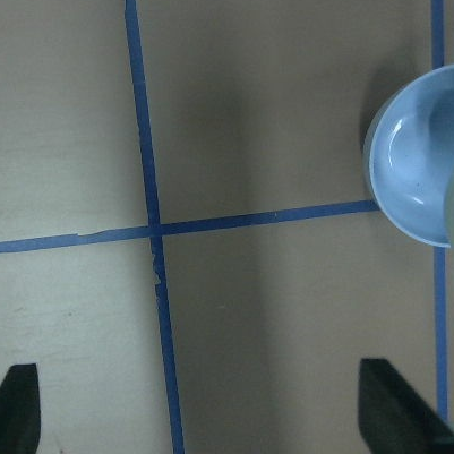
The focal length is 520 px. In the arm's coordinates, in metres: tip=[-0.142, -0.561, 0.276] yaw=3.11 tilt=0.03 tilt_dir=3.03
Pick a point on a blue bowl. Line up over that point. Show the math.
Blue bowl: pixel (425, 126)
Where the gripper would land: (161, 216)
Gap right in the picture ≈ 0.213 m
Gap up in the picture ≈ 0.068 m
Picture right, in the arm's axes = (cos(yaw), sin(yaw)) = (cos(3.11), sin(3.11)) = (-1.000, 0.032)
Picture up, in the arm's axes = (-sin(yaw), cos(yaw)) = (-0.032, -1.000)
Move = gap right × picture right + gap up × picture up = 0.213 × (-1.000, 0.032) + 0.068 × (-0.032, -1.000) = (-0.215, -0.061) m
Target = tip + move = (-0.142, -0.561) + (-0.215, -0.061) = (-0.357, -0.622) m
Length of the move = √((-0.215)² + (-0.061)²) = 0.223 m
Lined up before the move (within 0.02 m)? 0.223 ≥ 0.02, so no
